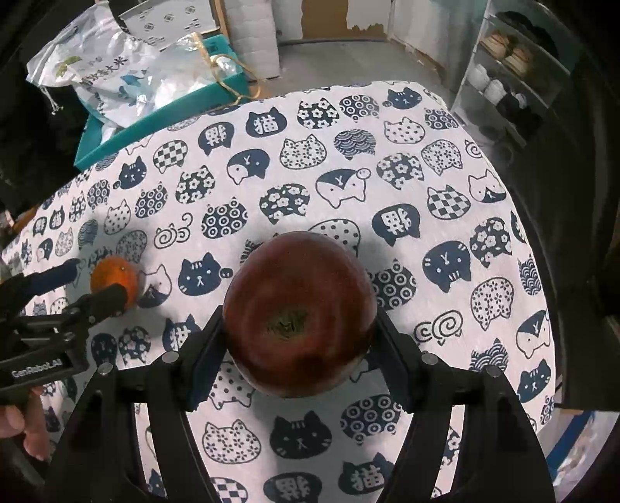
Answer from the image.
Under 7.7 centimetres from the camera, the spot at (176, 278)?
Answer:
no
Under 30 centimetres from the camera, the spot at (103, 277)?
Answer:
yes
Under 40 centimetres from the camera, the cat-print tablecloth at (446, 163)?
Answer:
yes
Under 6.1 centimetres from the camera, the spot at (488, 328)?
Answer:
no
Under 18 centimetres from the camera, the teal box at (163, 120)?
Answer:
no
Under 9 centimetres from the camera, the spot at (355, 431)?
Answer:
no
